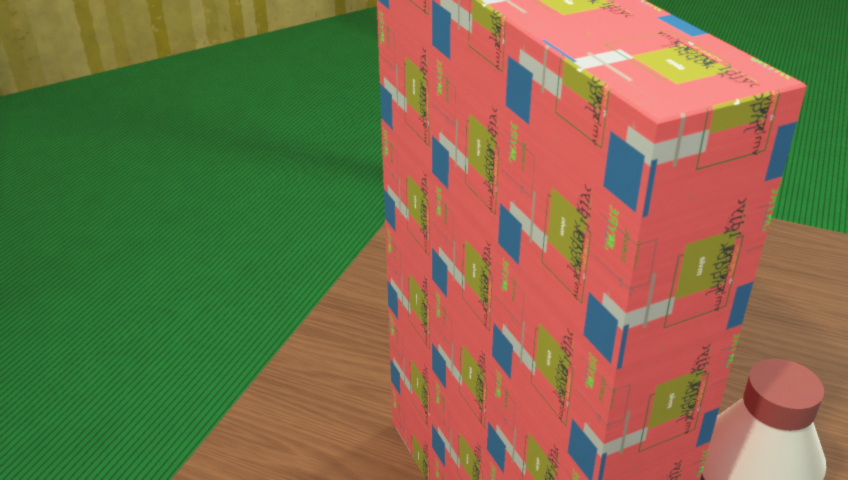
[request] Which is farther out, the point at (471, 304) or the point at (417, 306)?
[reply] point at (417, 306)
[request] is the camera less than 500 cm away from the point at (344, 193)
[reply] Yes.
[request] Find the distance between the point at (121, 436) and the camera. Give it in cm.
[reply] 164.6
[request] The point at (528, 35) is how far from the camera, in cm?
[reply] 27.4
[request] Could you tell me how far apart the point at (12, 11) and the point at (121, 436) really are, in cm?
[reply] 168.8
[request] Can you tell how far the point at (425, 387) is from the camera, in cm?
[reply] 45.9
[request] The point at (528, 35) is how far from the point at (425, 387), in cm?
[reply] 23.6
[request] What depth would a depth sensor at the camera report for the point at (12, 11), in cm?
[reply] 272.6
